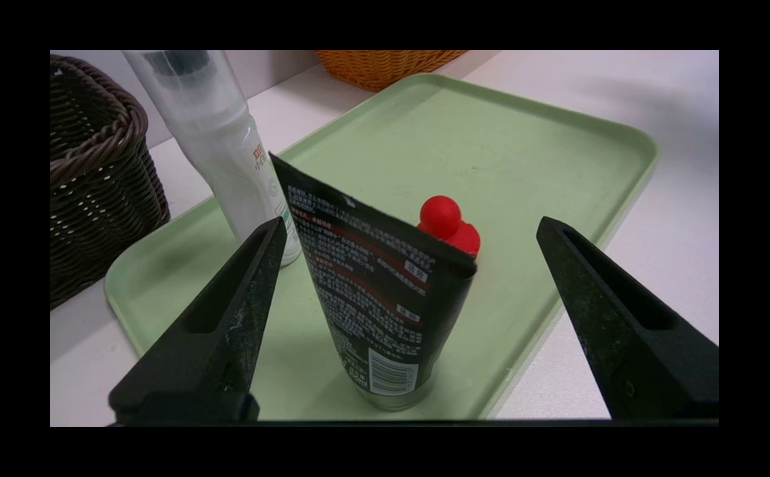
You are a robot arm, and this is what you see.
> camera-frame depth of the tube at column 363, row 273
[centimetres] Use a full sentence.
From the viewpoint of this photo, the tube at column 363, row 273 is 11.0 cm away.
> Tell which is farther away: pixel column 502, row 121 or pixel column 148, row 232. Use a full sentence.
When pixel column 502, row 121 and pixel column 148, row 232 are compared by camera distance, the farther is pixel column 502, row 121.
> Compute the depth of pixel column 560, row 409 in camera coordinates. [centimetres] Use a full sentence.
From the viewpoint of this photo, pixel column 560, row 409 is 17.0 cm away.
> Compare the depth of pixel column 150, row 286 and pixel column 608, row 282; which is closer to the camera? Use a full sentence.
Of pixel column 150, row 286 and pixel column 608, row 282, the lower depth value goes to pixel column 608, row 282.
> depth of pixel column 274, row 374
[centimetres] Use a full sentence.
The camera is separated from pixel column 274, row 374 by 19.4 cm.
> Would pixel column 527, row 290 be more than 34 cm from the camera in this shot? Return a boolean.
False
